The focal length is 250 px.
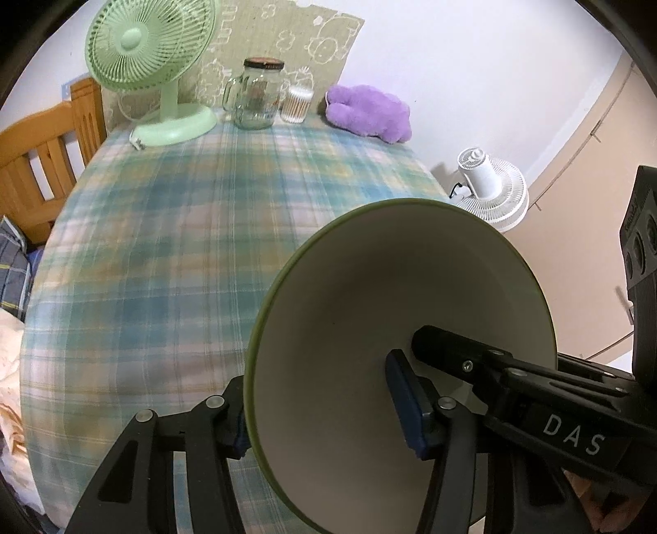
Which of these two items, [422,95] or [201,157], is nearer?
[201,157]

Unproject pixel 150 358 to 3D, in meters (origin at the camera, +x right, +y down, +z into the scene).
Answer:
(-0.153, 0.061, 0.168)

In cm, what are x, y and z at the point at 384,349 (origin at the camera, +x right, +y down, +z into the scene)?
(2.6, 3.0, 11.7)

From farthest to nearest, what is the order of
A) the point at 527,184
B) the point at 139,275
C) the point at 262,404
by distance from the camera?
the point at 527,184 → the point at 139,275 → the point at 262,404

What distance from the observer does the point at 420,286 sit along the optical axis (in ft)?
0.38

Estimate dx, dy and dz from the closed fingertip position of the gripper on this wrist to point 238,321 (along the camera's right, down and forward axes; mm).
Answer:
(-83, -4, 83)

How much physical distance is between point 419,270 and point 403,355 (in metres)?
0.04

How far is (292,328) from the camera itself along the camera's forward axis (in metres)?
0.08

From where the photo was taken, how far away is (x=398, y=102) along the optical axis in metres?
0.46

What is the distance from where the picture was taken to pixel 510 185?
0.59 metres

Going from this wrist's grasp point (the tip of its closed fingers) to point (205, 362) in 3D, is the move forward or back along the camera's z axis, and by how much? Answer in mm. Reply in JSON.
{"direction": "forward", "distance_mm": 54}

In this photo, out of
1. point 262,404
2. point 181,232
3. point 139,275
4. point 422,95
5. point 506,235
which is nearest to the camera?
point 262,404

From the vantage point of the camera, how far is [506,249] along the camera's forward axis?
8.8 cm

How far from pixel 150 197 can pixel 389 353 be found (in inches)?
12.84

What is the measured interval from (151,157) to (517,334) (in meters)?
0.47

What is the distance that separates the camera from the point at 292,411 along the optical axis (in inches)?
3.26

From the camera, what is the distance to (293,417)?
82mm

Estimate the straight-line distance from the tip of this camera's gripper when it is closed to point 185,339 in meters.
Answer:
0.14

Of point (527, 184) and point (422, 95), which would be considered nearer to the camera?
point (422, 95)

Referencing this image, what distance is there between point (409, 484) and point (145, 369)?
20.9 centimetres

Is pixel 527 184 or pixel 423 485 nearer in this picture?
pixel 423 485

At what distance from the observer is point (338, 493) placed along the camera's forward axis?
73 millimetres

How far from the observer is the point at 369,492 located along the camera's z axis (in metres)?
0.08

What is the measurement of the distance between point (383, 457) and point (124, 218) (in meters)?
0.34

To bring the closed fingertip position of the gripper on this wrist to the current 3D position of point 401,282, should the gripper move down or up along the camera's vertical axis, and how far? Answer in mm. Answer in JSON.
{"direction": "up", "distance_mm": 37}

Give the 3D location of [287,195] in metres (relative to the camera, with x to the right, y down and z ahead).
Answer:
(-0.059, -0.121, 0.317)

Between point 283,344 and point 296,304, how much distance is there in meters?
0.01
